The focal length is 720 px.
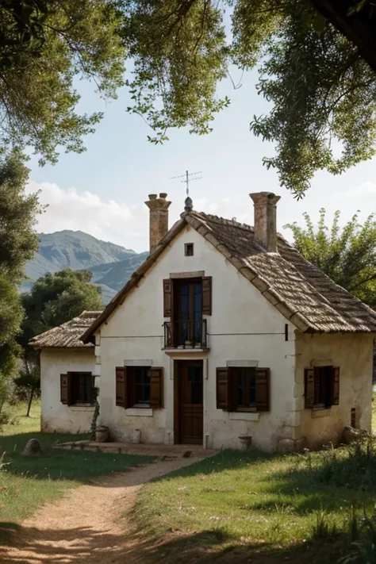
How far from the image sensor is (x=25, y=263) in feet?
106

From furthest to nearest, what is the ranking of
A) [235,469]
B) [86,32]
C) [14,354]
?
[14,354], [235,469], [86,32]

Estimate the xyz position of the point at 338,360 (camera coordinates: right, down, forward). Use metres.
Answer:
(4.32, 2.25, 20.67)

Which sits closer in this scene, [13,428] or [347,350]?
[347,350]

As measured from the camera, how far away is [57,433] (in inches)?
954

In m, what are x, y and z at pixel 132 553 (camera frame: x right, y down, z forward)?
(-0.69, 3.41, 9.05)

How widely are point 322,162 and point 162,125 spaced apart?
3134 mm

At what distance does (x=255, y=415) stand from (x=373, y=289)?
601 inches

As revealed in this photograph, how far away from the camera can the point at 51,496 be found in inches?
492

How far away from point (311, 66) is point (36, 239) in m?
21.8

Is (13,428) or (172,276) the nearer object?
(172,276)

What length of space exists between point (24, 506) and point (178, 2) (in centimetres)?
843

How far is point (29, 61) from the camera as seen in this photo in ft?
37.0

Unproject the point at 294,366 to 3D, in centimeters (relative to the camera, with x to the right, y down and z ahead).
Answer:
(273, 217, 1841)

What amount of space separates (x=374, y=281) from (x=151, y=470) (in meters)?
18.7

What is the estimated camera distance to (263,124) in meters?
12.5

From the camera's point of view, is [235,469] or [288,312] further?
[288,312]

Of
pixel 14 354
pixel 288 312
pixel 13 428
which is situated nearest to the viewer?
pixel 288 312

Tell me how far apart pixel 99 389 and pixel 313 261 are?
14.4 metres

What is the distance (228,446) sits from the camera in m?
19.3

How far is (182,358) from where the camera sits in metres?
20.2

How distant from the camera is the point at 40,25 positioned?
8867mm

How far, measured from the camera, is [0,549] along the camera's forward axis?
909 centimetres
